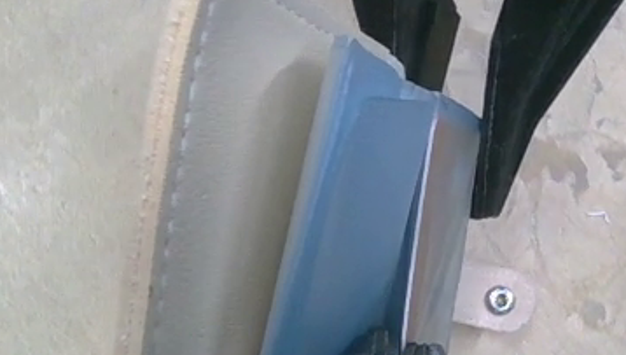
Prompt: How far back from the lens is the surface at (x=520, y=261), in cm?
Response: around 28.3 cm

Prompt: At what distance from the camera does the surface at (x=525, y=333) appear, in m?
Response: around 0.268 m

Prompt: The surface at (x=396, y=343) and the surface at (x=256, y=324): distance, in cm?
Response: around 3.5 cm

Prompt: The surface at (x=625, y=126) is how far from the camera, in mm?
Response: around 343 mm

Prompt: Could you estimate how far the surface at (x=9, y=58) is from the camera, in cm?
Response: around 25.5 cm

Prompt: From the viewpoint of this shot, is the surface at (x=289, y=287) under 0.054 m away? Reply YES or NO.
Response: NO

